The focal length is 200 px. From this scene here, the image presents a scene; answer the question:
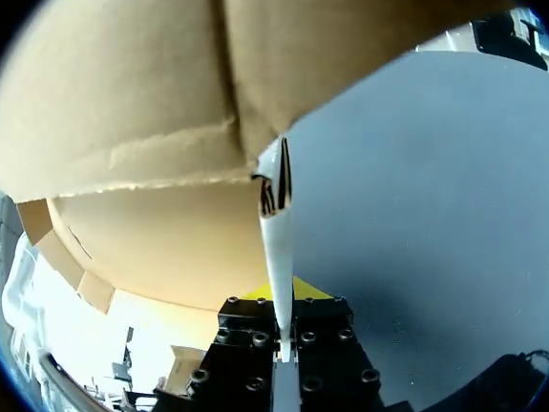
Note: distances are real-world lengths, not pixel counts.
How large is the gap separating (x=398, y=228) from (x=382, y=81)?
0.28 meters

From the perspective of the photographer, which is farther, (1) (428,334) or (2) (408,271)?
(2) (408,271)

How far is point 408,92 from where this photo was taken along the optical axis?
8.94 inches

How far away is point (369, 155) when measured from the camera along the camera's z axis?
0.23 m

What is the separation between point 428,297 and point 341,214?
13.3 centimetres

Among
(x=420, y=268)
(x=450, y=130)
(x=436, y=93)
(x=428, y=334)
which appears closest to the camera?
(x=428, y=334)

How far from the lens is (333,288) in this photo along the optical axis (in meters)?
0.18

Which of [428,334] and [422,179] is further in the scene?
[422,179]

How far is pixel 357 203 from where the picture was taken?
21.3 centimetres

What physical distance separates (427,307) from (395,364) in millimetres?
57

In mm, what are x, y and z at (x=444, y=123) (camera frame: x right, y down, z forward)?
(209, -105, 167)

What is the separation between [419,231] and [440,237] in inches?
0.89

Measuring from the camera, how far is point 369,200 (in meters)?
0.20

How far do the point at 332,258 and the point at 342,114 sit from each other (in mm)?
244

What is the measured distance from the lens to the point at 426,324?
108mm

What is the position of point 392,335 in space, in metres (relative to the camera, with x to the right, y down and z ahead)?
(0.099, 0.111, 0.123)

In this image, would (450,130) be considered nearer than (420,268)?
No

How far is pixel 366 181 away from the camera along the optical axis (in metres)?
0.22

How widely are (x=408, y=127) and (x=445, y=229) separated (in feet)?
0.48

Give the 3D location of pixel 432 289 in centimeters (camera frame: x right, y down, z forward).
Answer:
(13.2, 7.0, 11.9)

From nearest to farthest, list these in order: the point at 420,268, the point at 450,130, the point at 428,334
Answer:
the point at 428,334, the point at 420,268, the point at 450,130

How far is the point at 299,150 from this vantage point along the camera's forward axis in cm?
33.3

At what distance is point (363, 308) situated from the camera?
6.07 inches
